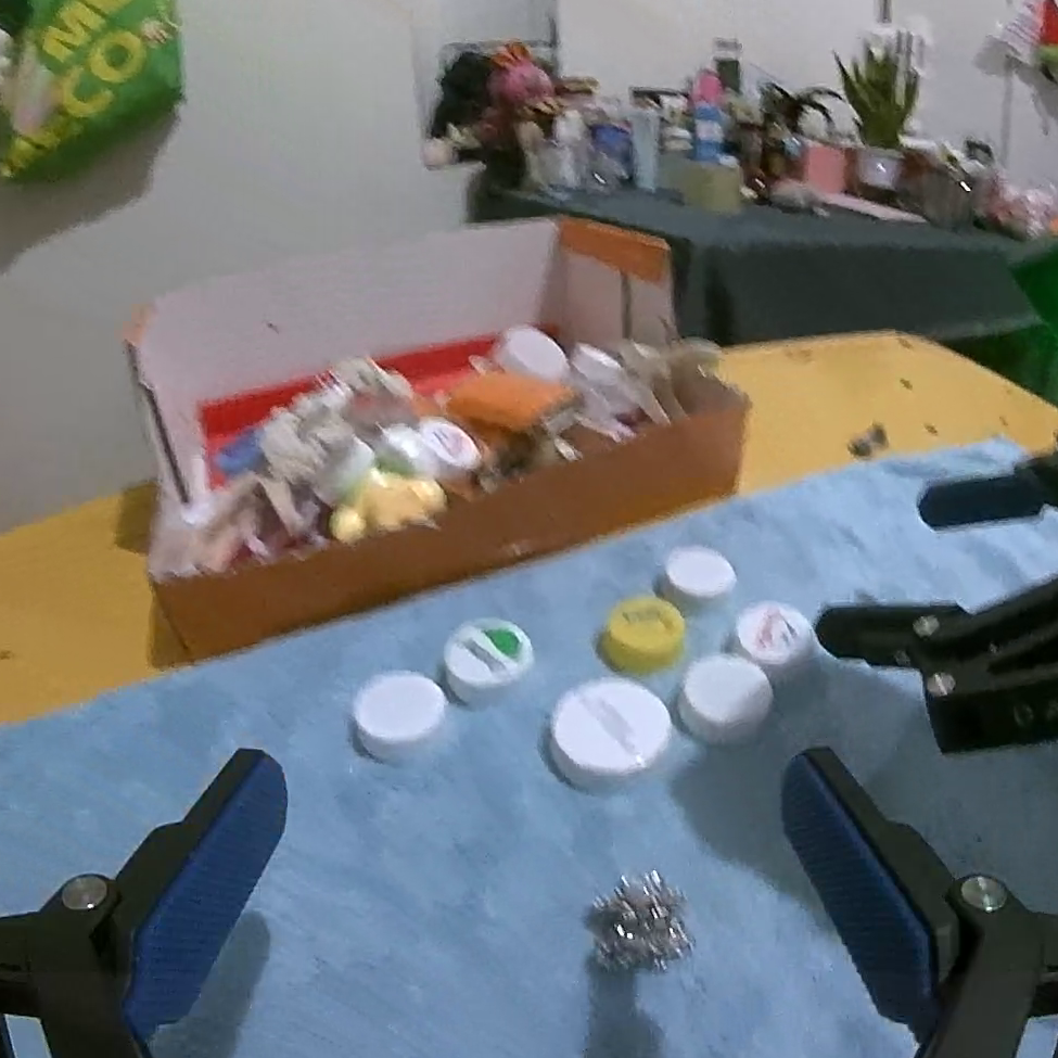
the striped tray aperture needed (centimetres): not in this picture
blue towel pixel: (422, 1011)
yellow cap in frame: yes
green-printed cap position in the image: (489, 659)
